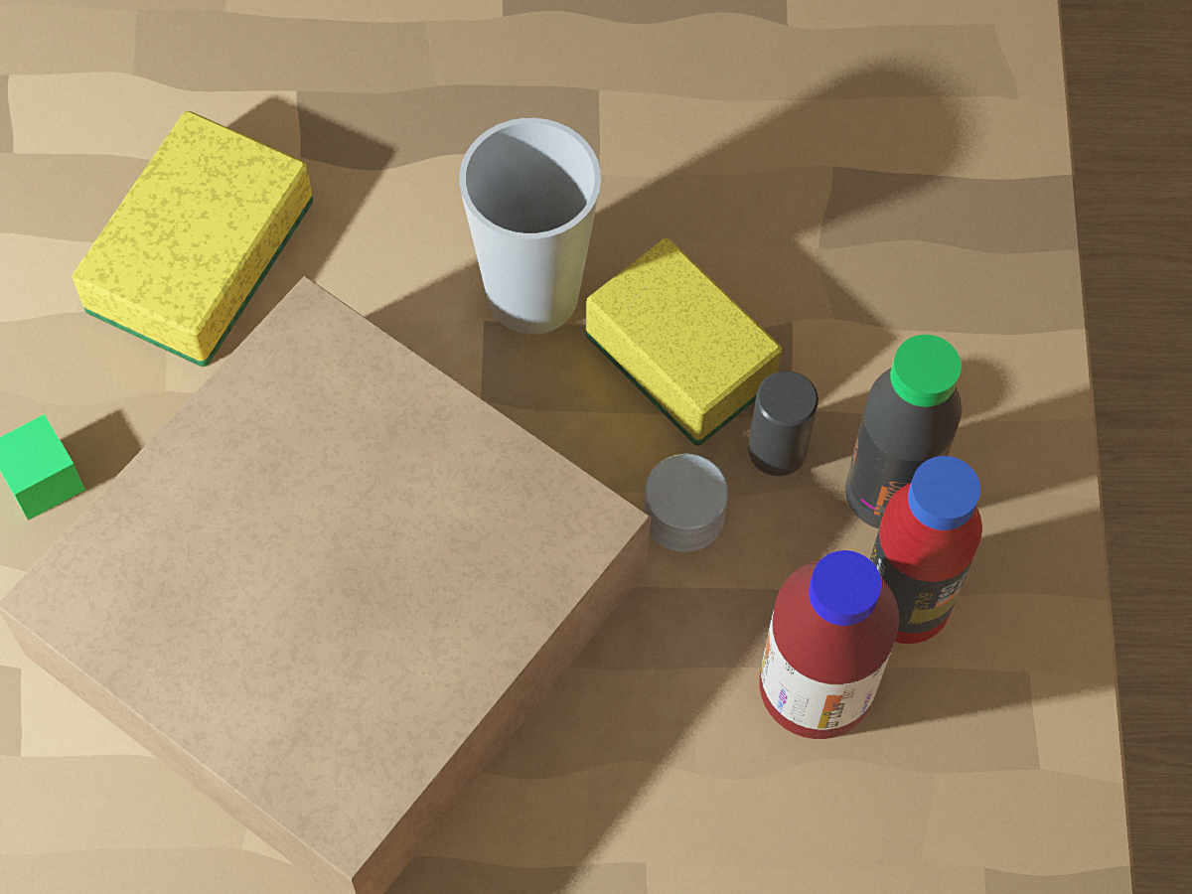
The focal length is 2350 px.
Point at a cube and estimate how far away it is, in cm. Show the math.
Location: (38, 467)
Edge pixels: (15, 428), (56, 503)
Apparent size = √((56 - 15)² + (503 - 428)²) = 85 px
Actual size ≈ 4.2 cm
Distance = focal length × actual size / apparent size = 2350 × 4.2 / 85 = 116.1 cm
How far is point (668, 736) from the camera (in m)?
1.120
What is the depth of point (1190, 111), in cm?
219.9
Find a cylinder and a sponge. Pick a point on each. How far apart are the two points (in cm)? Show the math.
Cylinder: at (782, 422), depth ≈ 112.5 cm
Sponge: at (194, 238), depth ≈ 119.0 cm
Offset across the image ≈ 30.7 cm
Depth offset = 119.0 - 112.5 = 6.5 cm
Distance = √(offset across the image² + depth offset²) = √(30.7² + 6.5²) = 31.4 cm
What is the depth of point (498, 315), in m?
1.208
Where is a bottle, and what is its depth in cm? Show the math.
Location: (827, 646)
Edge pixels: (770, 625), (886, 663)
Apparent size = √((886 - 770)² + (663 - 625)²) = 122 px
Actual size ≈ 5.4 cm
Distance = focal length × actual size / apparent size = 2350 × 5.4 / 122 = 104.0 cm
